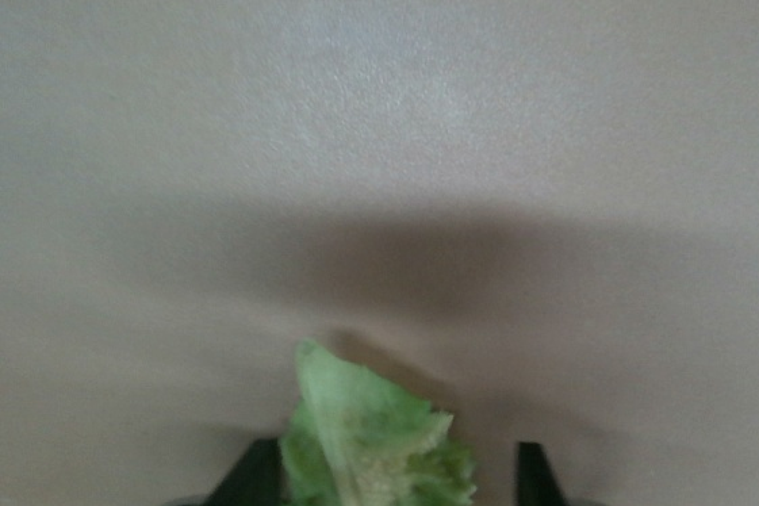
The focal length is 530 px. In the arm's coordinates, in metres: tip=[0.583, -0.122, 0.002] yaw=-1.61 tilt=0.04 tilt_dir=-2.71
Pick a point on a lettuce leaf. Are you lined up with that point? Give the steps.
Lettuce leaf: at (372, 487)
Where the gripper would land: (401, 463)
Offset right in the picture ≈ -0.008 m
Offset up in the picture ≈ 0.000 m
Picture right, in the arm's axes = (cos(yaw), sin(yaw)) = (cos(-1.61), sin(-1.61)) = (-0.039, -0.999)
Picture up, in the arm's axes = (-sin(yaw), cos(yaw)) = (0.999, -0.039)
Move = offset right * picture right + offset up * picture up = -0.008 * (-0.039, -0.999) + 0.000 * (0.999, -0.039) = (0.000, 0.008) m
Target = tip + move = (0.583, -0.122) + (0.000, 0.008) = (0.583, -0.114) m
Distance to move = sqrt(0.000^2 + 0.008^2) = 0.008 m
Lined up (within 0.02 m)? 0.008 < 0.02, so yes
